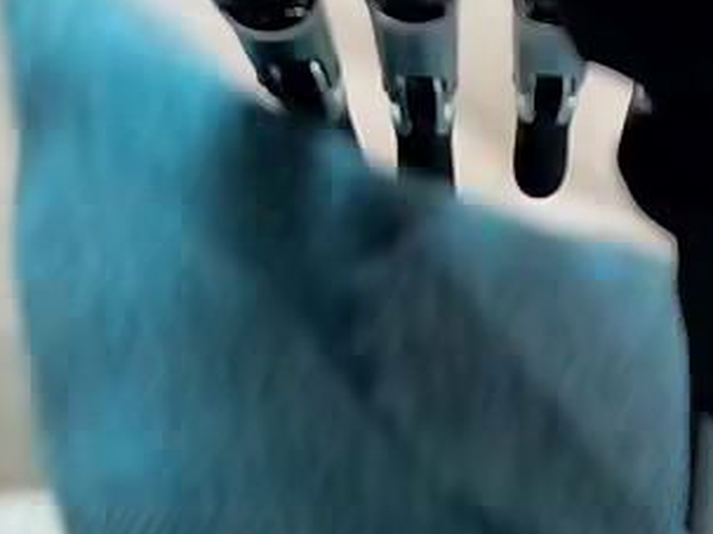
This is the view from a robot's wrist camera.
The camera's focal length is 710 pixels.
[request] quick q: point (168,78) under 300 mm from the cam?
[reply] Yes
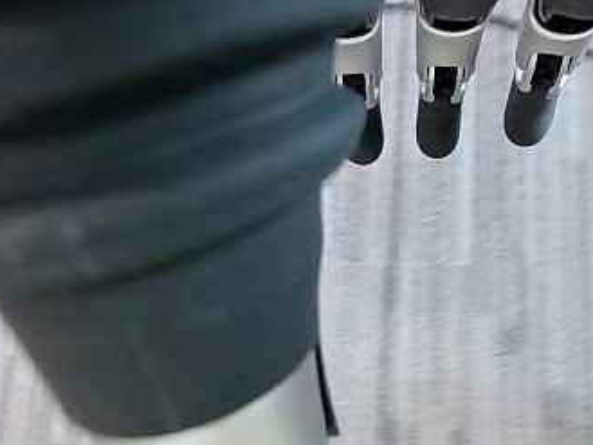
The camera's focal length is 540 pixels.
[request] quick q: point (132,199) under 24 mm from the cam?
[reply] No
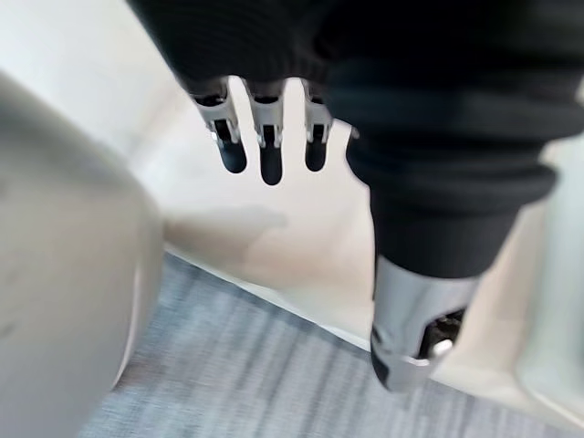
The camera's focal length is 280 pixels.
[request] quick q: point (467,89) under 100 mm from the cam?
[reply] Yes
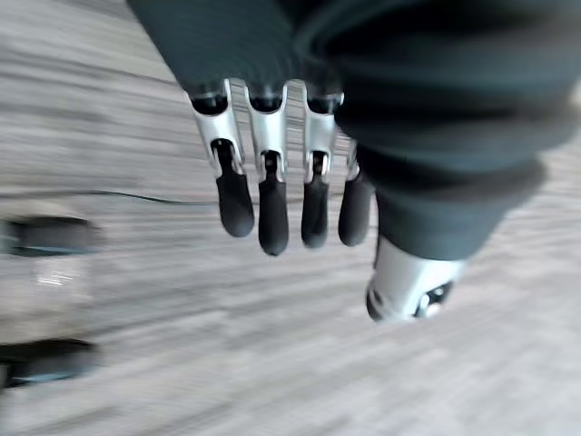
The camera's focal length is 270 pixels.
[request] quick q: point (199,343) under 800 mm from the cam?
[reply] Yes
